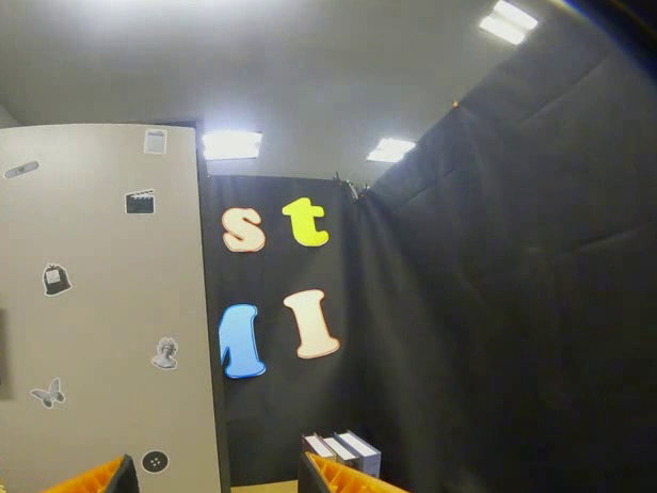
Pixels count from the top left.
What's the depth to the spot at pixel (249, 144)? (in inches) 48.1in
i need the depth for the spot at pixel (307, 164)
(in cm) 144.9cm
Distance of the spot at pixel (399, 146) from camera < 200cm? yes
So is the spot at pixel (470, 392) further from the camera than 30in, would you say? no
